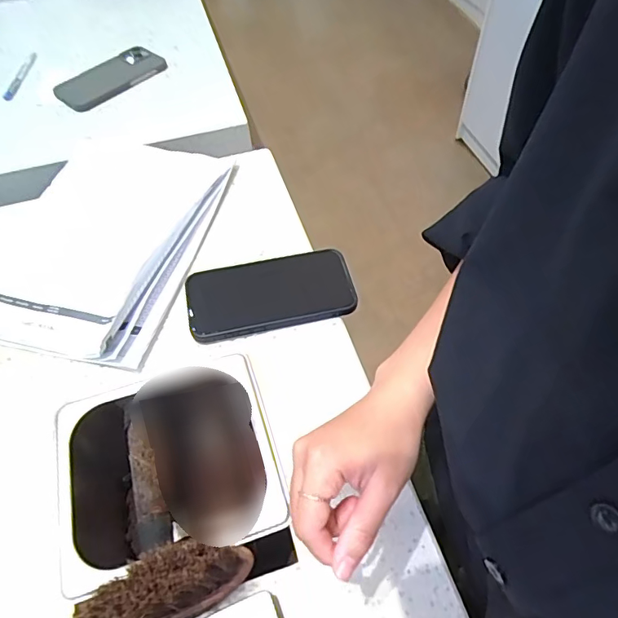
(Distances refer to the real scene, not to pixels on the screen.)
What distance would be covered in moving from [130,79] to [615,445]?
75.8cm

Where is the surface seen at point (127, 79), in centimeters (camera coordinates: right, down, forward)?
(-26.5, -33.5, 70.6)

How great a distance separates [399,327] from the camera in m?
1.291

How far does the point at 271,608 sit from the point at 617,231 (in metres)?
0.305

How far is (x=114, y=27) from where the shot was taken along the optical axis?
0.829m

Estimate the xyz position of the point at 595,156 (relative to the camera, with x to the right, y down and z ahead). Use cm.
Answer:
(11.3, -6.0, 19.1)

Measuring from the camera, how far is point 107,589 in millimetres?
279

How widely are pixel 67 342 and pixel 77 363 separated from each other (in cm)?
2.5

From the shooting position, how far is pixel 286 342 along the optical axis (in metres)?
0.463

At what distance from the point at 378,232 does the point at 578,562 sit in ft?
4.385

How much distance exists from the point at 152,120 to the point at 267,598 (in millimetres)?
720

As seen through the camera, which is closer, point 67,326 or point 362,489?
point 362,489

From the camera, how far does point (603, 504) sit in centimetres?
16.4

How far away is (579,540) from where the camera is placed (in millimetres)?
174

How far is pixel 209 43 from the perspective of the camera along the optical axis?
2.751ft

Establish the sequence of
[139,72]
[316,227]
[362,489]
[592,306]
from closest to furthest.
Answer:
[592,306], [362,489], [139,72], [316,227]

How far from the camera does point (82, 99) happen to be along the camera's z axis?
0.680 meters

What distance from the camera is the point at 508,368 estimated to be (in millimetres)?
224

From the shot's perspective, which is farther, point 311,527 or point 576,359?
point 311,527

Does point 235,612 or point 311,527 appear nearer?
point 311,527

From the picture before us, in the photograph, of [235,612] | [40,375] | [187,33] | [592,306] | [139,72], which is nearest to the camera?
[592,306]

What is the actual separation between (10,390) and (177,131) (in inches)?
21.78

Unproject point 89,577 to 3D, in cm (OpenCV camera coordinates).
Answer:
(-15.7, 19.2, 34.6)
